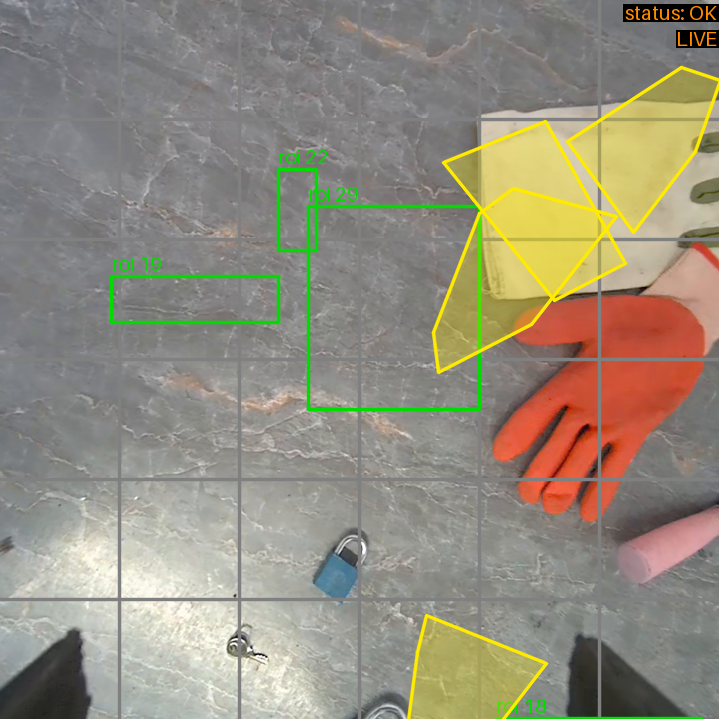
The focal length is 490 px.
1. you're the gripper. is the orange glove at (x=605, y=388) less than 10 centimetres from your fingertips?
no
